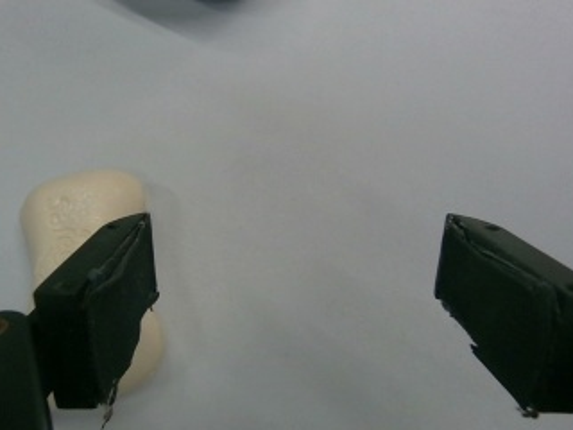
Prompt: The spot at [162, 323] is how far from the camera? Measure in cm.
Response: 15.9 cm

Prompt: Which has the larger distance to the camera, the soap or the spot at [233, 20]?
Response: the spot at [233, 20]

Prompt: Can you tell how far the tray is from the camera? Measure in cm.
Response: I don't see any tray in this image.

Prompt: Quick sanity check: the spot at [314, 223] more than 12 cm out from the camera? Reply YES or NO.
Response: YES

